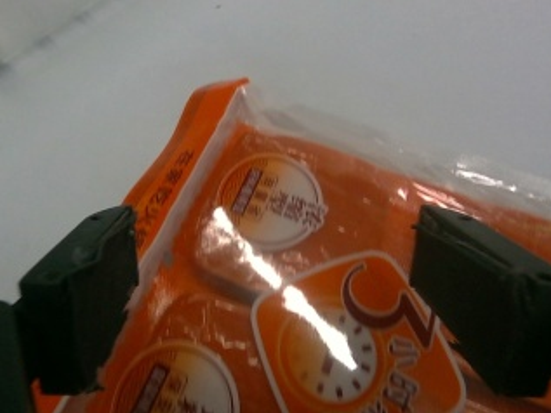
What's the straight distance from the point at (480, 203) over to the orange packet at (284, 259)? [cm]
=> 7.8 centimeters.
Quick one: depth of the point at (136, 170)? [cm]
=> 15.8 centimeters.
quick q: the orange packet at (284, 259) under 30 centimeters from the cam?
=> Yes.
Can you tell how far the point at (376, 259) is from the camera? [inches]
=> 4.8 inches.
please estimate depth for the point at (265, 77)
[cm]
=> 18.5 centimeters.
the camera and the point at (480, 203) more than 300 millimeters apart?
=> No.
